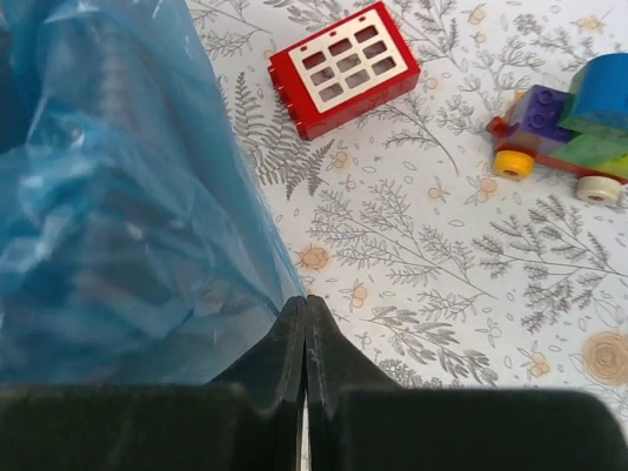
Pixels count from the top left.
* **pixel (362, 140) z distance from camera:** 37cm.
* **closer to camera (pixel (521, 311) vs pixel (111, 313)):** Pixel (111, 313).
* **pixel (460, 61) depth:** 38cm.
